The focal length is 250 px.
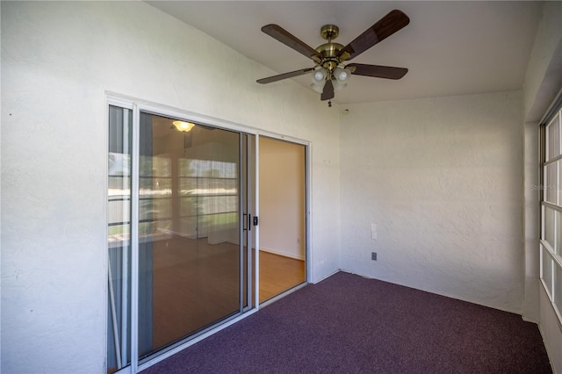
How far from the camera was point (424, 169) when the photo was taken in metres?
3.51

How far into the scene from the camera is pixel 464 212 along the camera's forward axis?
325cm

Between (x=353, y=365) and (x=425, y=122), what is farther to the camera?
(x=425, y=122)

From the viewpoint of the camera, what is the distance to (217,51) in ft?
7.87

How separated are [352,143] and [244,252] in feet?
8.10

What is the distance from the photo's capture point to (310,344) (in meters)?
2.27

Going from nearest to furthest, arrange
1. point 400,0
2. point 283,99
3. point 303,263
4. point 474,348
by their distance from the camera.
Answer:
point 400,0 → point 474,348 → point 283,99 → point 303,263

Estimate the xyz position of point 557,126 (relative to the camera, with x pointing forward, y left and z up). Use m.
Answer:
(2.14, -2.32, 0.51)

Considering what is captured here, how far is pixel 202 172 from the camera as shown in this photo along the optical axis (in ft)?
7.64

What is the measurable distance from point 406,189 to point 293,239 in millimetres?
2265

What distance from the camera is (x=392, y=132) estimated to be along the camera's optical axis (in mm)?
3730

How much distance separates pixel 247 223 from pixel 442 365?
209 cm

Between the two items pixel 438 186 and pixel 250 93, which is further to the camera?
pixel 438 186

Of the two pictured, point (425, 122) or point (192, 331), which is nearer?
point (192, 331)

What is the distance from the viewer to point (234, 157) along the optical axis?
263 cm

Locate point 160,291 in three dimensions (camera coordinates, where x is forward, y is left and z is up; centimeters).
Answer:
(205, 98, -85)

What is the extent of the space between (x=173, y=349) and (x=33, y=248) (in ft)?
4.32

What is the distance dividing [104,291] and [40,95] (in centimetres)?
128

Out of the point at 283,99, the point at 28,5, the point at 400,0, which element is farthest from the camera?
the point at 283,99

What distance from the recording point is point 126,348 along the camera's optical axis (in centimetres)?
185

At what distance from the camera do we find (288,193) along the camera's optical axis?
5066 mm

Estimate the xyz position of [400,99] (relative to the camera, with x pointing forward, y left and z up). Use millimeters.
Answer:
(3625, -1710, 1246)

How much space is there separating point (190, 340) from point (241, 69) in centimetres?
263
